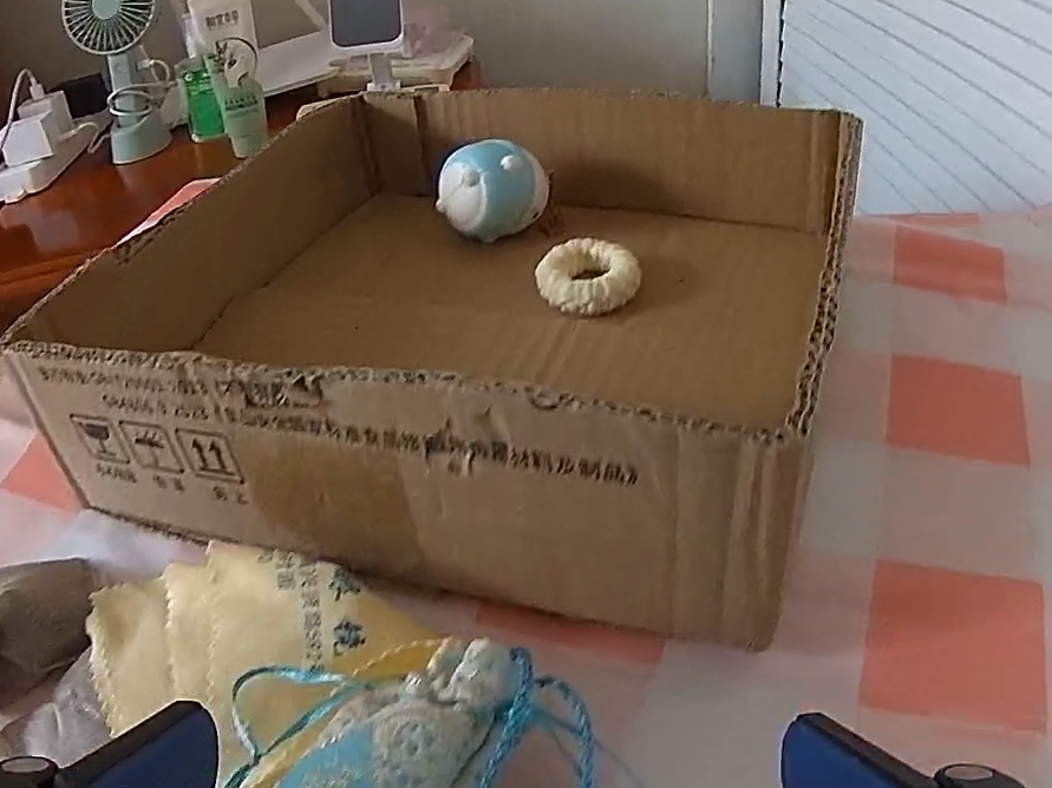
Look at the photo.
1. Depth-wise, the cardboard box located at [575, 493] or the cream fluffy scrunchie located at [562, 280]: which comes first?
the cardboard box
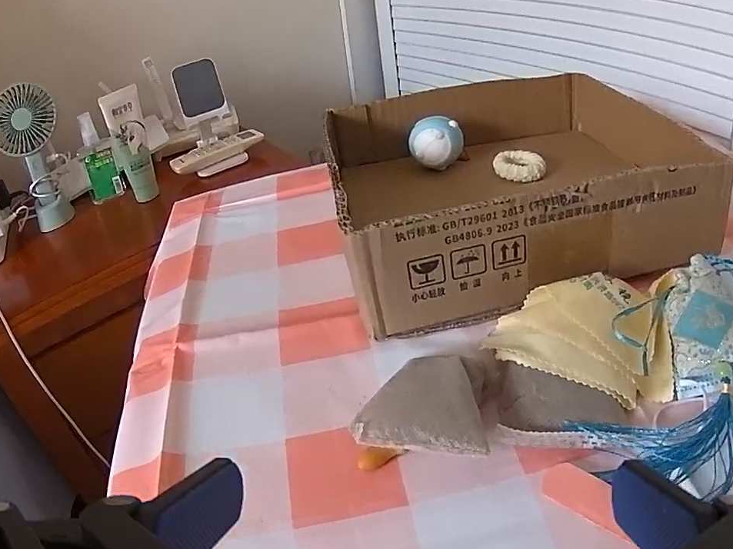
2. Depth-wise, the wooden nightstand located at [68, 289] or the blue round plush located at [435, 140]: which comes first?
the blue round plush
